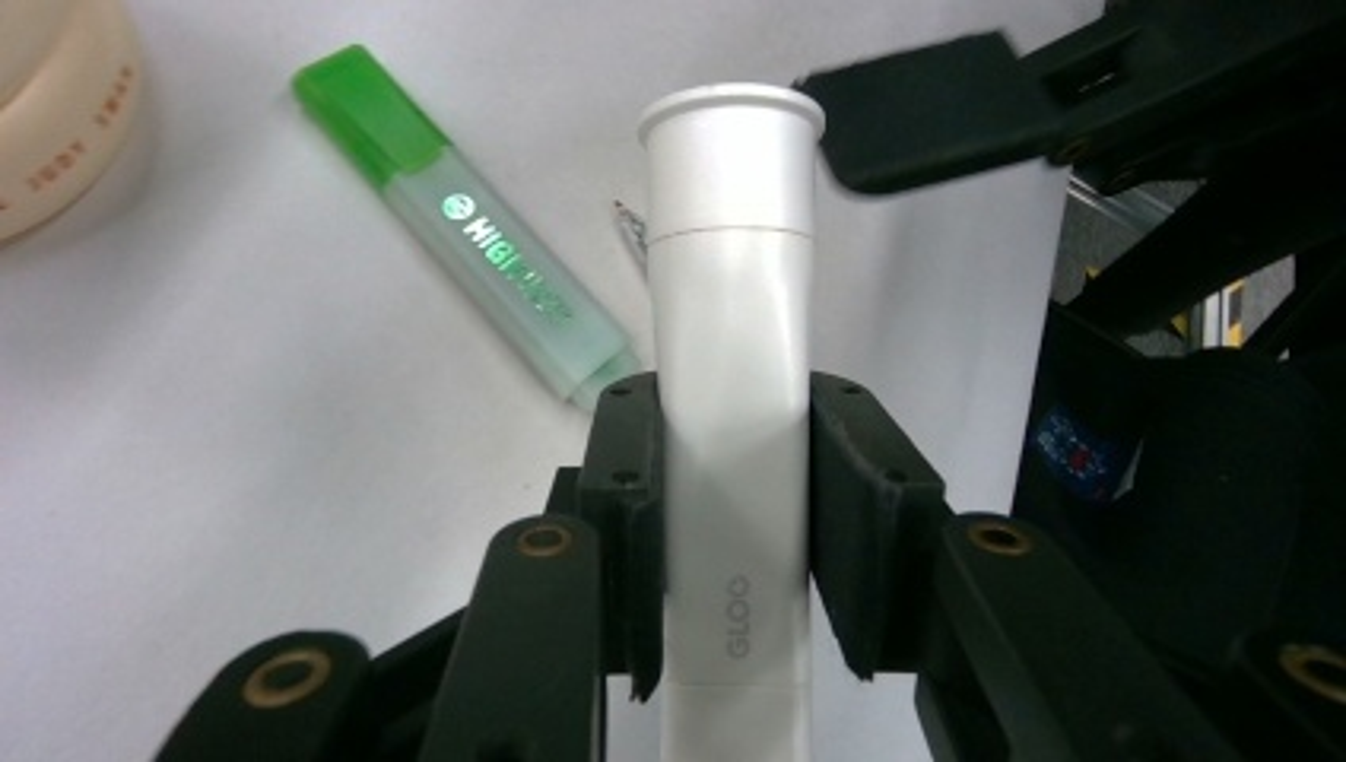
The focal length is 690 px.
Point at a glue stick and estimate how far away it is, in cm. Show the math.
Location: (731, 395)
Edge pixels: (665, 422), (807, 422)
Span in pixels = 807 - 665 = 142 px
True span ≈ 1.7 cm
Distance = focal length · true span / span in pixels = 690 · 1.7 / 142 = 8.3 cm
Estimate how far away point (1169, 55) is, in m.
0.118
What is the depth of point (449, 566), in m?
0.171
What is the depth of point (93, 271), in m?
0.168
